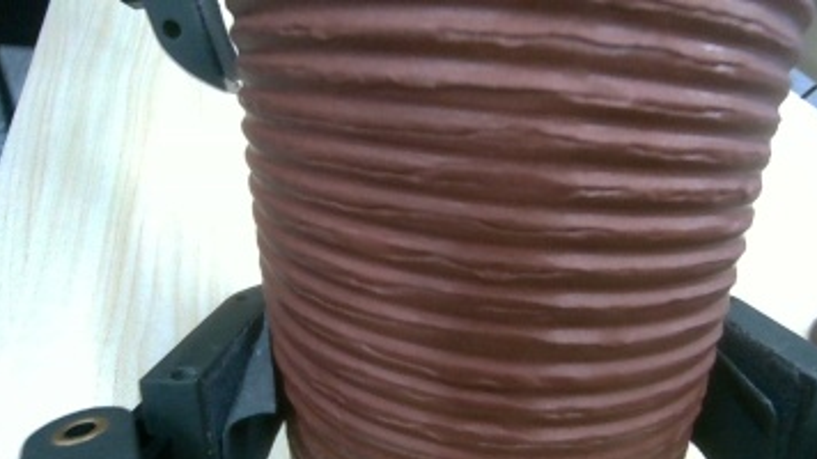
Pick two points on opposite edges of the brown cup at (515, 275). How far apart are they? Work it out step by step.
Real size: about 5.5 cm
Opposite edges: (265, 275), (733, 275)
Apparent size = 733 - 265 = 468 px
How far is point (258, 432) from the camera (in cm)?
6.9
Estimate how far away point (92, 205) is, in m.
0.21
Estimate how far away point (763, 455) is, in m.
0.06
